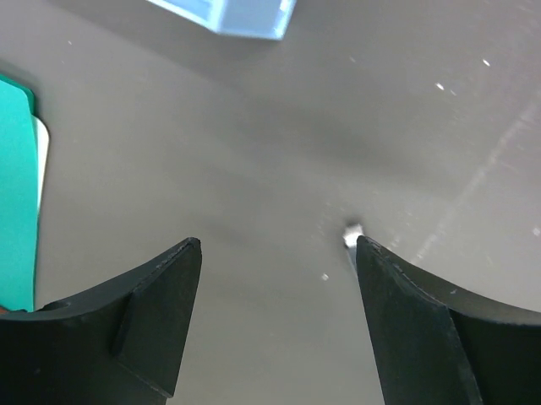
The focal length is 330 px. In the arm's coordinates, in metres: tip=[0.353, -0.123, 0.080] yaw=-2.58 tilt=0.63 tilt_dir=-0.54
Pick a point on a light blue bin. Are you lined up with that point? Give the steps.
Light blue bin: pixel (256, 18)
Spot straight below the gripper: (308, 204)
Error right in the picture ≈ -0.013 m
Error up in the picture ≈ 0.094 m
Picture right, in the arm's axes = (cos(yaw), sin(yaw)) = (cos(-2.58), sin(-2.58)) = (-0.846, -0.533)
Picture up, in the arm's axes = (-sin(yaw), cos(yaw)) = (0.533, -0.846)
Move = error right × picture right + error up × picture up = -0.013 × (-0.846, -0.533) + 0.094 × (0.533, -0.846) = (0.061, -0.073) m
New position = tip + move = (0.353, -0.123) + (0.061, -0.073) = (0.414, -0.196) m
Distance to move = √(0.061² + (-0.073)²) = 0.095 m
Lined up (within 0.02 m)? 0.095 ≥ 0.02, so no
